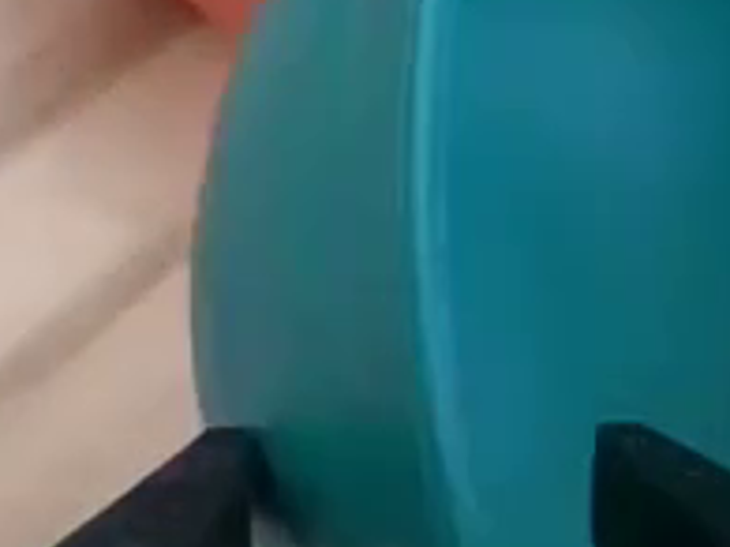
The spot at x=20, y=515 — depth?
[a] 0.649 m
[b] 0.260 m
[c] 0.164 m
[d] 0.410 m
b
The spot at x=39, y=133 — depth?
[a] 0.183 m
[b] 0.298 m
b
The spot at x=114, y=428 — depth?
[a] 0.276 m
[b] 0.177 m
[c] 0.114 m
[d] 0.429 m
a
The spot at x=645, y=103 — depth?
[a] 0.120 m
[b] 0.083 m
[c] 0.057 m
[d] 0.173 m
d
The spot at x=372, y=215 — depth?
[a] 0.193 m
[b] 0.091 m
b
The spot at x=114, y=230 — depth?
[a] 0.182 m
[b] 0.112 m
[c] 0.296 m
c
